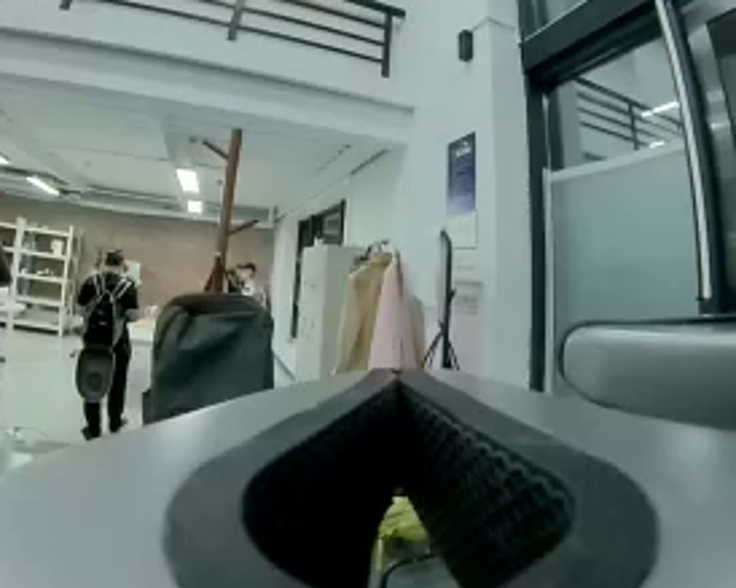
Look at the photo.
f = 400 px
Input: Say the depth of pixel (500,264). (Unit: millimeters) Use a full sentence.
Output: Pixel (500,264) is at a depth of 2064 millimeters.
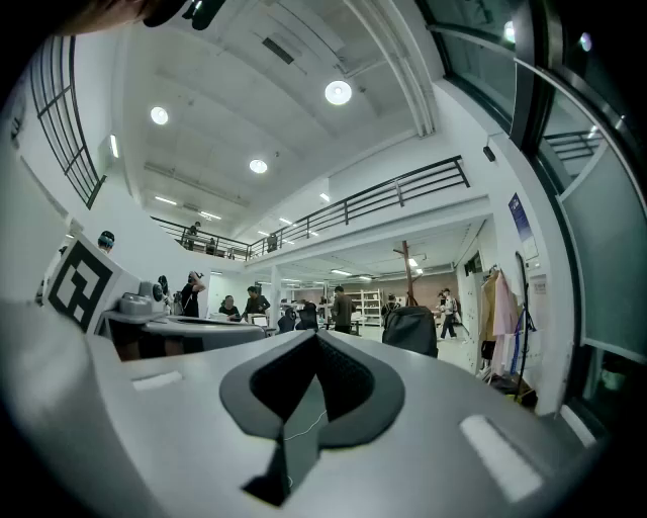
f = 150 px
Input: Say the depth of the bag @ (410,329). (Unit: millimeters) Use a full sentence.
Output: The bag @ (410,329) is at a depth of 814 millimeters.
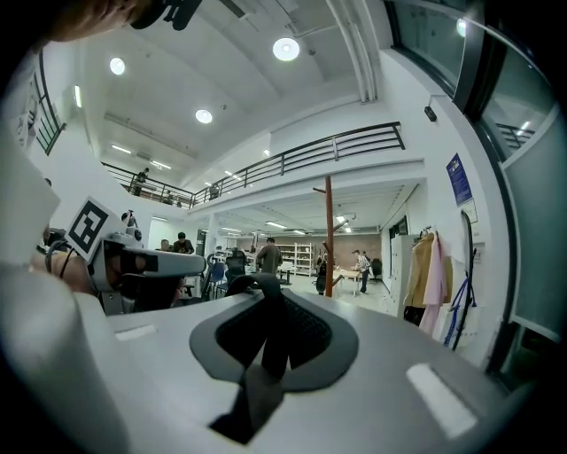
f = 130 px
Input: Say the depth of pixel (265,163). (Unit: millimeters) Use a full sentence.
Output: Pixel (265,163) is at a depth of 3797 millimeters.
